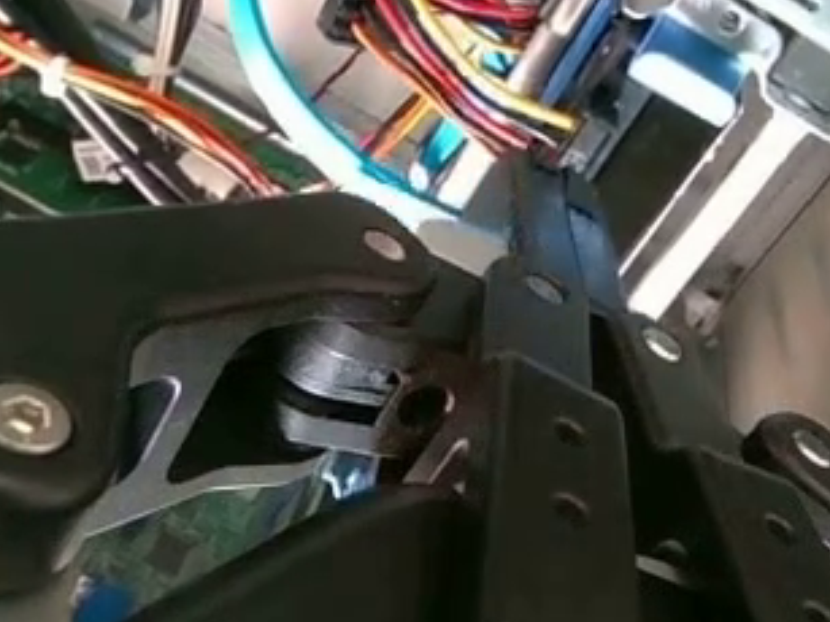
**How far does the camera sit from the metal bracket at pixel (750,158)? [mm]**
172

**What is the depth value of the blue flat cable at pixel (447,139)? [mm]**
255

